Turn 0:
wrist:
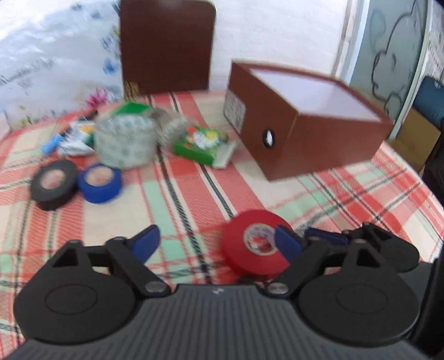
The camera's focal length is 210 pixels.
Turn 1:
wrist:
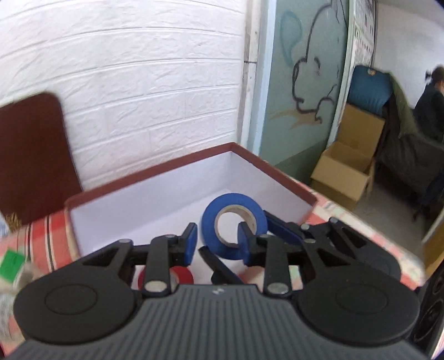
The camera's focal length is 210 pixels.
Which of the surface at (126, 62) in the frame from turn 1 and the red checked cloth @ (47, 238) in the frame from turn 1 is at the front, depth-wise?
The red checked cloth @ (47, 238) in the frame from turn 1

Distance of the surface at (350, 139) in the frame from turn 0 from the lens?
0.250 m

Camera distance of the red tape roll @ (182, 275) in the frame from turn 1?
0.241 m

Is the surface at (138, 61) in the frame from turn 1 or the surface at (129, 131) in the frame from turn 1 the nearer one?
The surface at (138, 61) in the frame from turn 1

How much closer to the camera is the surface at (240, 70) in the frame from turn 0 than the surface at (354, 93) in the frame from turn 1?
0.803 m

